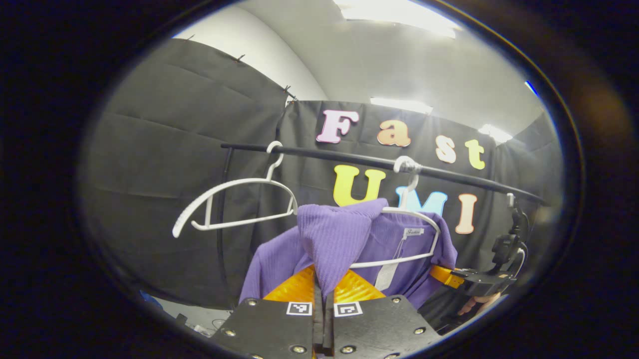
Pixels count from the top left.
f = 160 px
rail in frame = Yep.
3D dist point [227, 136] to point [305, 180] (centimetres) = 60.9
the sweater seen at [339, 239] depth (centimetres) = 12.2
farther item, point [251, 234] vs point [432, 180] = point [251, 234]
